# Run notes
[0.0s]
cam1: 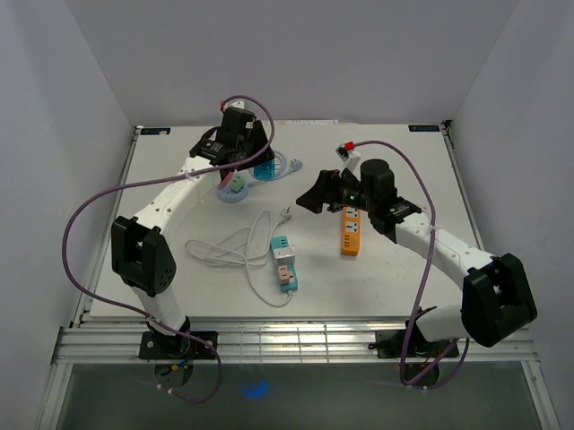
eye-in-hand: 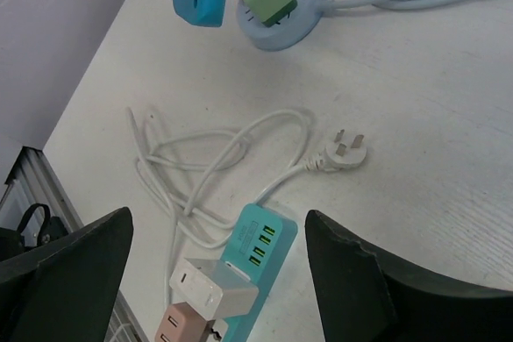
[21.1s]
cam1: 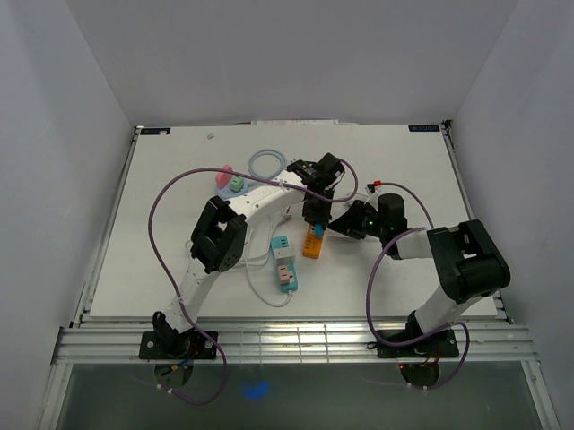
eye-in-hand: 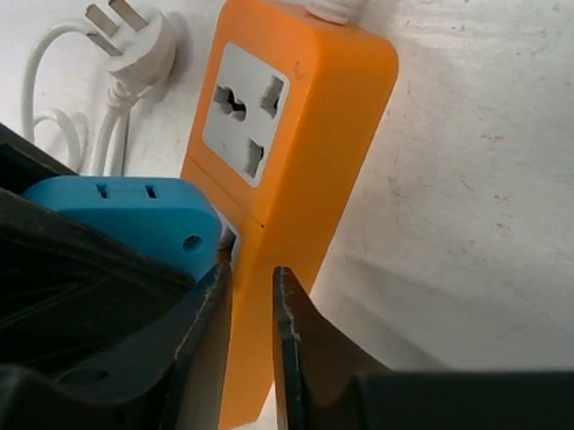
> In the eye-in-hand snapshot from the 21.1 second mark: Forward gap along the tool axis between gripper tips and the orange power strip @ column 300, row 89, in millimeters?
32 mm
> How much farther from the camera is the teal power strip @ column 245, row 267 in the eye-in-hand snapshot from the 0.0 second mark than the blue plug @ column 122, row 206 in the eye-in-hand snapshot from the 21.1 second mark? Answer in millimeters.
190 mm
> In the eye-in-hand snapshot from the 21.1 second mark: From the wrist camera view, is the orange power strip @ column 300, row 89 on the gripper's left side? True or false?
False
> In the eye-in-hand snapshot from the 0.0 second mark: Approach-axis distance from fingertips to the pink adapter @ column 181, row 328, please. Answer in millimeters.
5 mm
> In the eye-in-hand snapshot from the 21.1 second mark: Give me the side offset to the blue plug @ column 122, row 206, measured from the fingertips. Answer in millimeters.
Left by 31 mm
